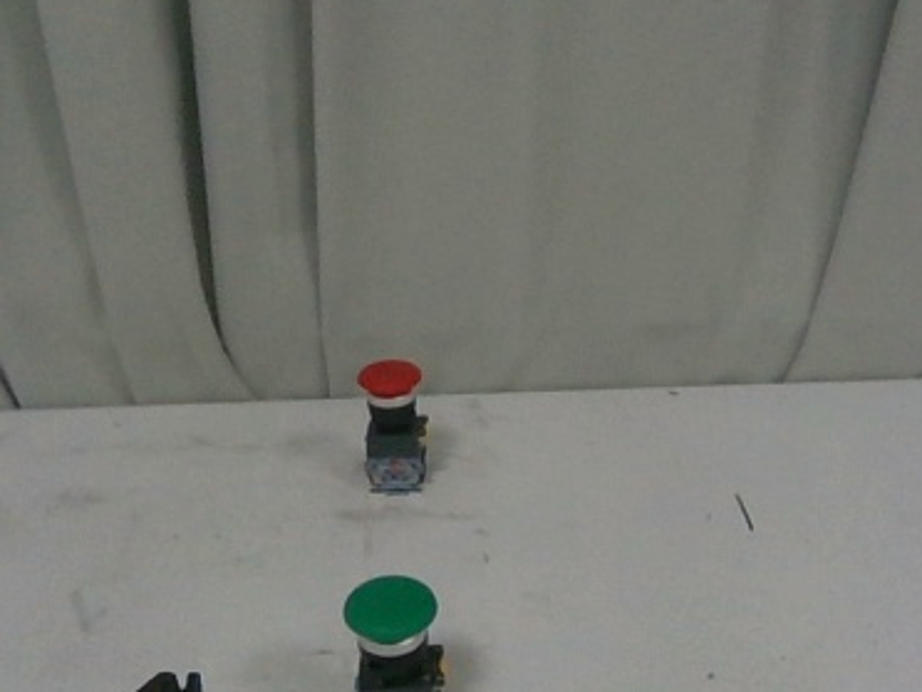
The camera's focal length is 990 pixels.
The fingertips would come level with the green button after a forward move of 240 mm.
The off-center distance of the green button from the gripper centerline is 43 mm left.
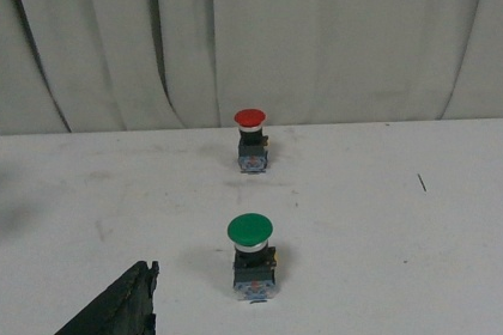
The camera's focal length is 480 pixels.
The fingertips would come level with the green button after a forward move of 241 mm.
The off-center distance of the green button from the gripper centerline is 43 mm left.
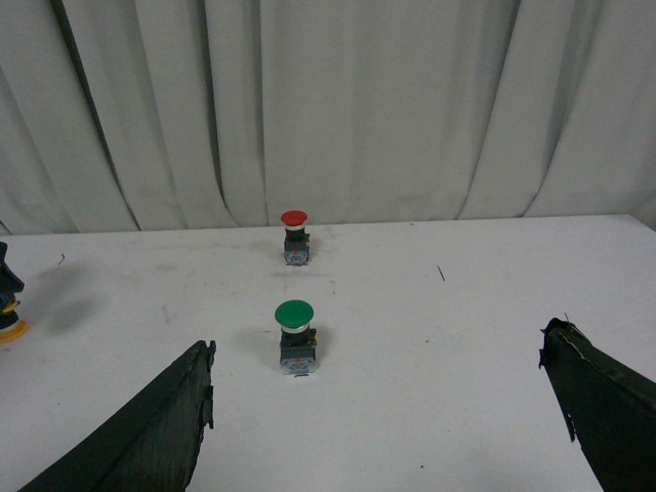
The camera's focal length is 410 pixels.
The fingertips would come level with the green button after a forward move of 242 mm.
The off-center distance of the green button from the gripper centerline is 43 mm left.
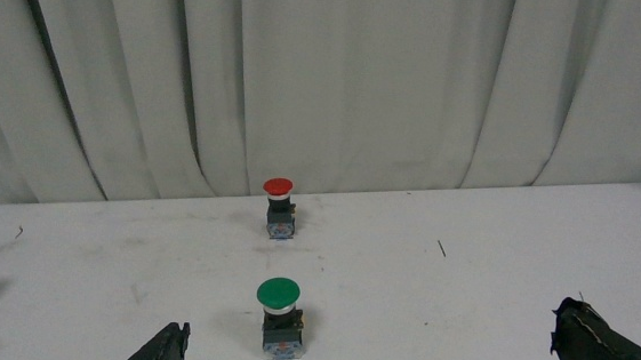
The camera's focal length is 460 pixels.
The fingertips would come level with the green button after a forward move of 240 mm.
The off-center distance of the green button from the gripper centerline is 43 mm left.
